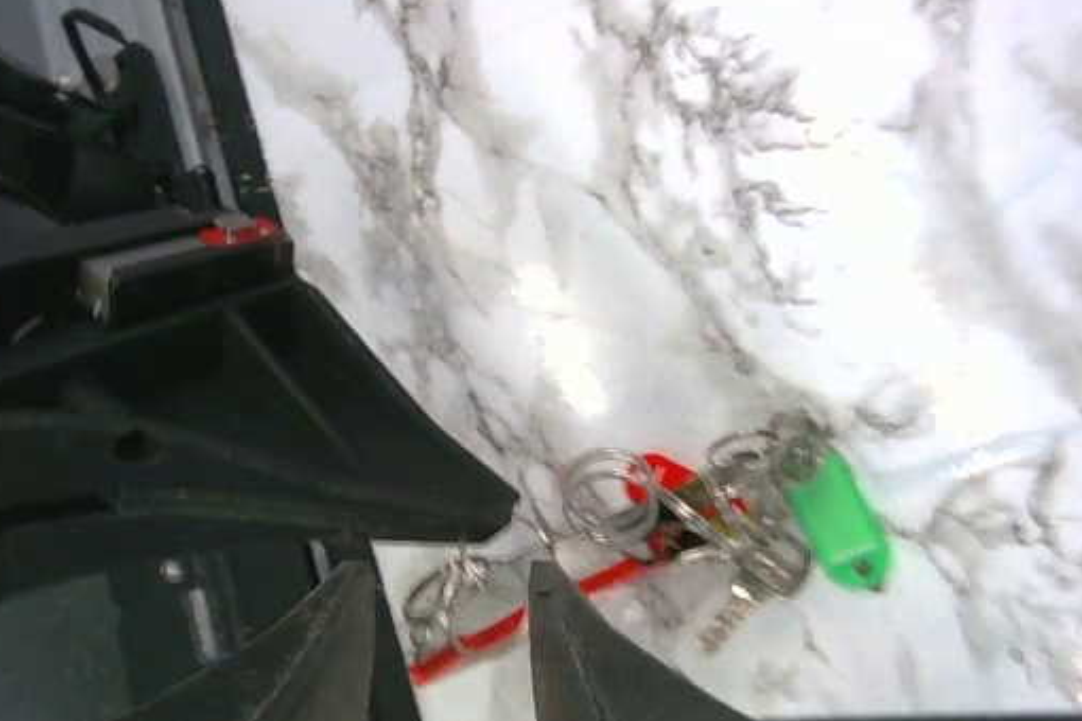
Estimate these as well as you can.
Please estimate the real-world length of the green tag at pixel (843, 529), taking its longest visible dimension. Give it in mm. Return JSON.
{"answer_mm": 43}

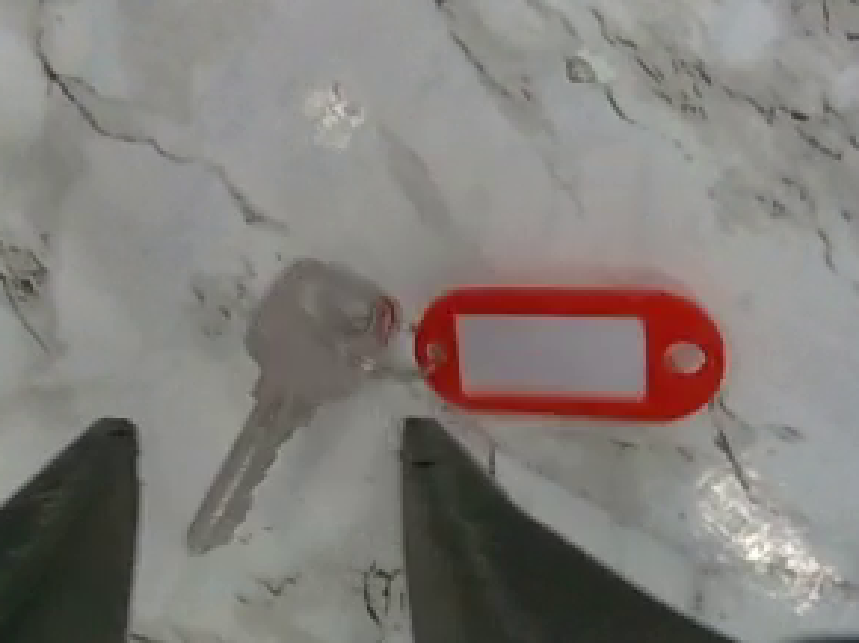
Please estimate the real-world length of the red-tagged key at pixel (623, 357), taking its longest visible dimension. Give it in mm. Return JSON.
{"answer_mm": 50}

